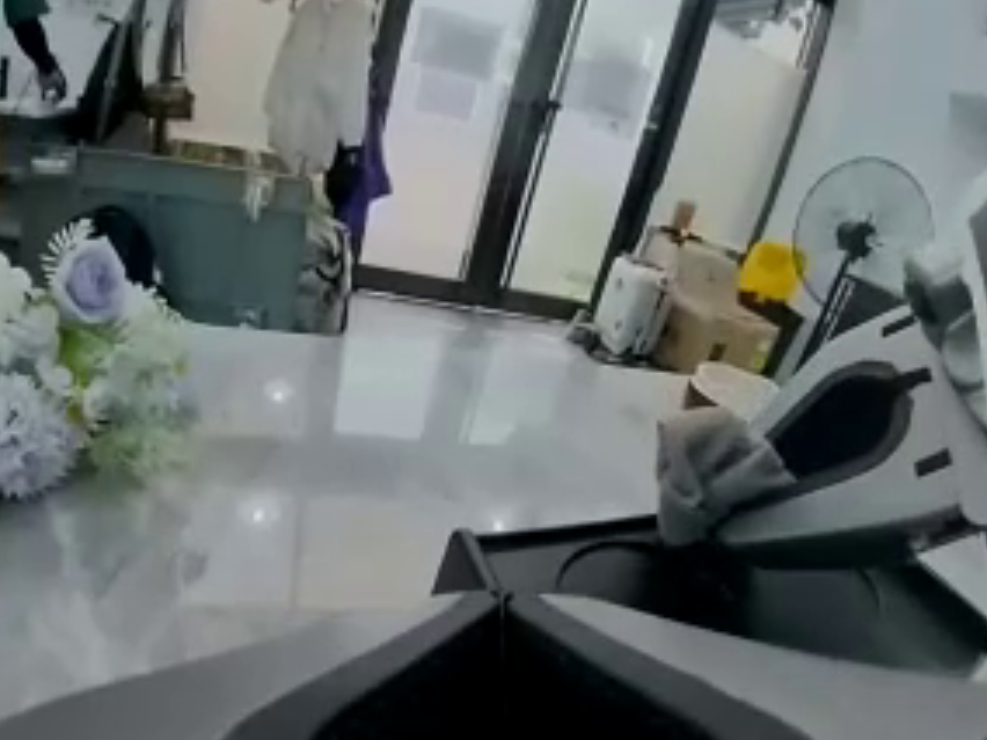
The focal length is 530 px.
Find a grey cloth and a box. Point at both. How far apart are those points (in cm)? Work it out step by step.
Grey cloth: pixel (717, 467), depth ≈ 19.1 cm
Box: pixel (700, 324), depth ≈ 248.7 cm
Offset in the image plane ≈ 89.3 cm
Depth offset = 248.7 - 19.1 = 229.6 cm
Straight-line distance = √(offset in the image plane² + depth offset²) = √(89.3² + 229.6²) = 246.4 cm
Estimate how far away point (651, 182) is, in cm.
290.8
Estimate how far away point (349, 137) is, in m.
2.06
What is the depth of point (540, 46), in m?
2.51
